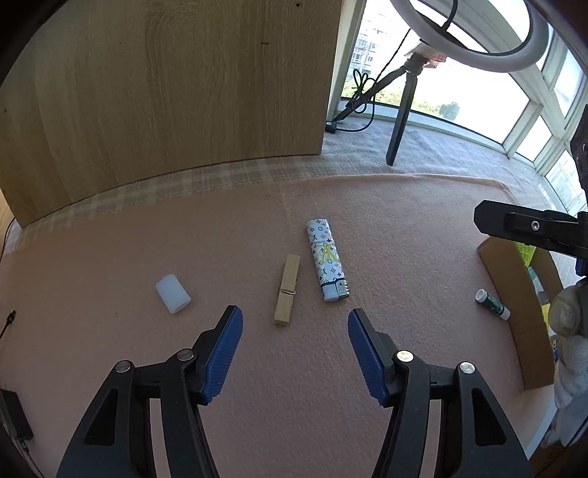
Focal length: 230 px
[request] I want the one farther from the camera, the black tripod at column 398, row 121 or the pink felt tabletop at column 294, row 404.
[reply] black tripod
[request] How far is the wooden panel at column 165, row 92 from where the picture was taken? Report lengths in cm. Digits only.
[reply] 16.8
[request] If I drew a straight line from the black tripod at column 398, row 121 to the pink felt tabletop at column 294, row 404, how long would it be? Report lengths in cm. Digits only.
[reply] 38.0
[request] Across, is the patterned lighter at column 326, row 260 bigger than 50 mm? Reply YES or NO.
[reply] NO
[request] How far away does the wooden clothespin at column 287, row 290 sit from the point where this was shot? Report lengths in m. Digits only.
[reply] 0.180
